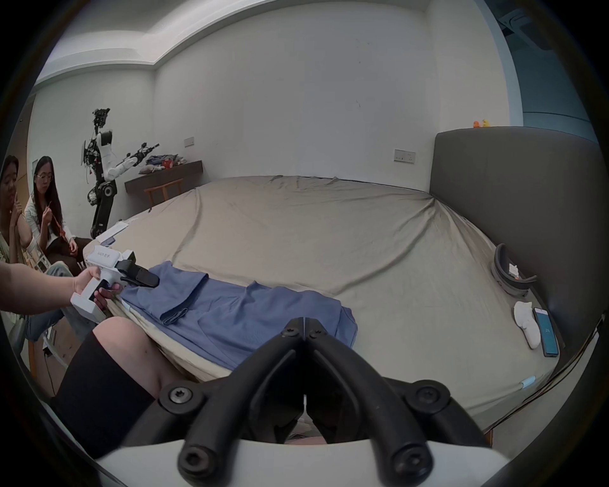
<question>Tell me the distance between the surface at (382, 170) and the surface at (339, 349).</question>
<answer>Somewhere around 151.5 cm.</answer>
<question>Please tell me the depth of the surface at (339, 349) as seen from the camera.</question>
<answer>Estimated at 7.0 cm.</answer>
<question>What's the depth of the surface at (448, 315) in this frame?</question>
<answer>It's 25.6 cm away.</answer>
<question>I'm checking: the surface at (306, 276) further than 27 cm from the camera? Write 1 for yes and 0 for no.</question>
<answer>1</answer>
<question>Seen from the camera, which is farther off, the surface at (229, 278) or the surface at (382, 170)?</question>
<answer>The surface at (382, 170), it's more distant.</answer>
